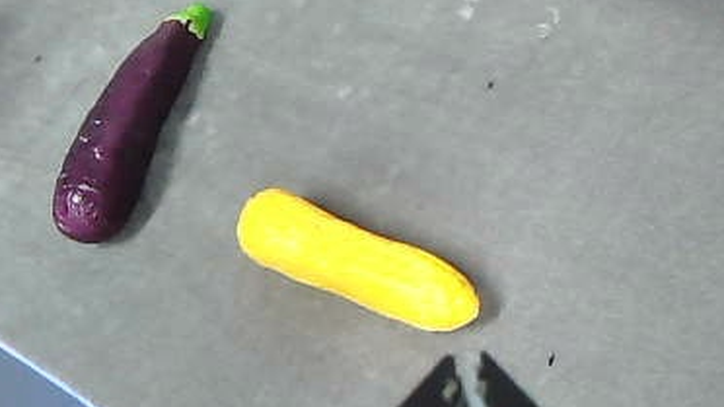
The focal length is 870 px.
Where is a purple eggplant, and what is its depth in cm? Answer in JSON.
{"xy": [98, 185], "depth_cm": 46.7}
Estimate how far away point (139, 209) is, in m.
0.496
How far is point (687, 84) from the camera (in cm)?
46.7
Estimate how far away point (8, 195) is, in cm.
51.8
